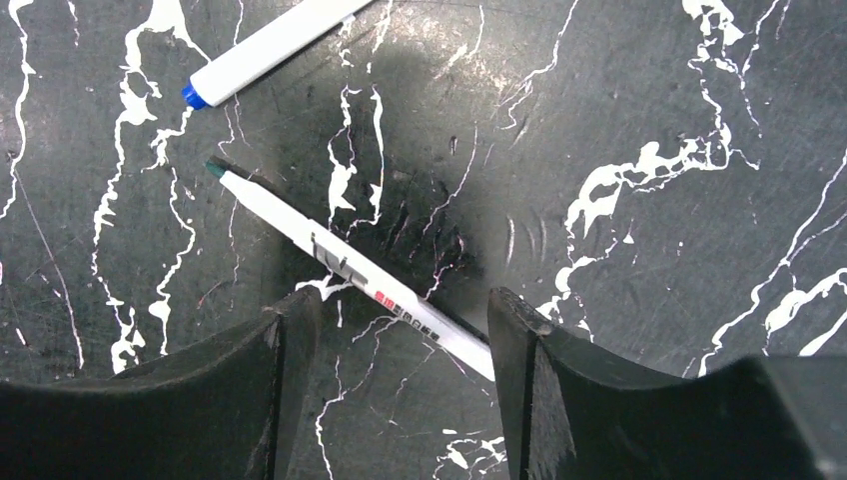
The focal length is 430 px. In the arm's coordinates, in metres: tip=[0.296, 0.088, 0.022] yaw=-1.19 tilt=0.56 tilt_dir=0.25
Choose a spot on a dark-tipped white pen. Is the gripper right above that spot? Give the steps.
Dark-tipped white pen: pixel (350, 269)
Spot straight below the gripper: (400, 290)
Offset right in the picture: about -0.017 m
Offset up in the picture: about 0.009 m
Picture right, in the arm's axes = (cos(yaw), sin(yaw)) = (cos(-1.19), sin(-1.19)) = (0.372, -0.928)
Picture up, in the arm's axes = (-sin(yaw), cos(yaw)) = (0.928, 0.372)
Move = offset right * picture right + offset up * picture up = -0.017 * (0.372, -0.928) + 0.009 * (0.928, 0.372) = (0.002, 0.019) m
New position = tip + move = (0.296, 0.088) + (0.002, 0.019) = (0.298, 0.107) m
Distance to move = sqrt(0.002^2 + 0.019^2) = 0.019 m
Lined up (within 0.02 m)? 0.019 < 0.02, so yes
